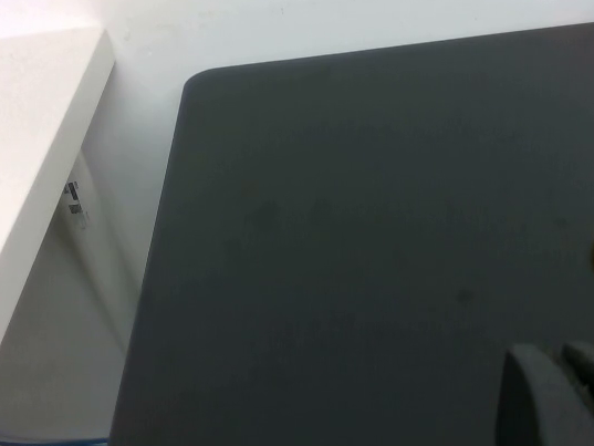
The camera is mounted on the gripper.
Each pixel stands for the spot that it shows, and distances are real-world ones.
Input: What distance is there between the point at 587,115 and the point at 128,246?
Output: ~22.3 inches
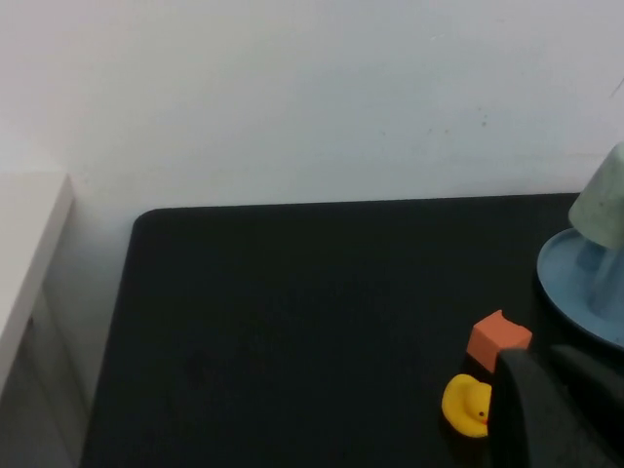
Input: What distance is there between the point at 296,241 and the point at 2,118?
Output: ~13.7 inches
